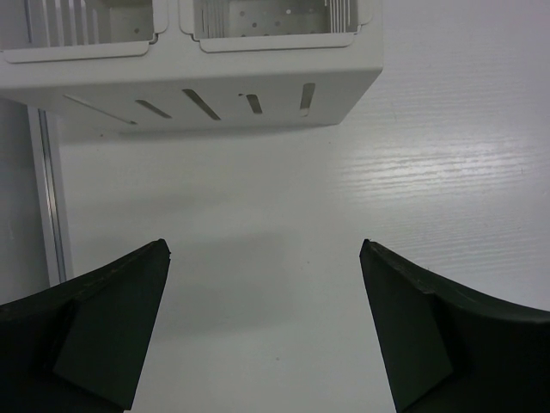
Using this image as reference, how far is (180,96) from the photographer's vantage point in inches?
7.06

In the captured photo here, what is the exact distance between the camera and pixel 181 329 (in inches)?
11.32

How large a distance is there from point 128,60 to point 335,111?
131 mm

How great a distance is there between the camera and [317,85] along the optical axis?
170mm

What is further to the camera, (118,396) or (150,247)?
(150,247)

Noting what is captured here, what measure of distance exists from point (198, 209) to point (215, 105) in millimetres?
108

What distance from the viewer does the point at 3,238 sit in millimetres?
286

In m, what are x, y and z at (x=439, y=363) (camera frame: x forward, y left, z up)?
(0.079, -0.038, -0.037)

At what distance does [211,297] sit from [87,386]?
20.1 cm

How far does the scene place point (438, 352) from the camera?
0.079m

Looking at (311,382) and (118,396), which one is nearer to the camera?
(118,396)

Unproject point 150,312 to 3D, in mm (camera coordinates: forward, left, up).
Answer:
(130, 50, -41)

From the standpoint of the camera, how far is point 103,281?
0.097 metres

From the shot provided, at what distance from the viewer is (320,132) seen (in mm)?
278

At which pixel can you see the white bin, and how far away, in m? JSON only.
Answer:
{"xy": [215, 95], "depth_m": 0.180}

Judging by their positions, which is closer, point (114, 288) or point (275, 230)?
point (114, 288)

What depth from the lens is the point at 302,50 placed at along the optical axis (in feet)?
0.490

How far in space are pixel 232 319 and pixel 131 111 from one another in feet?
0.594
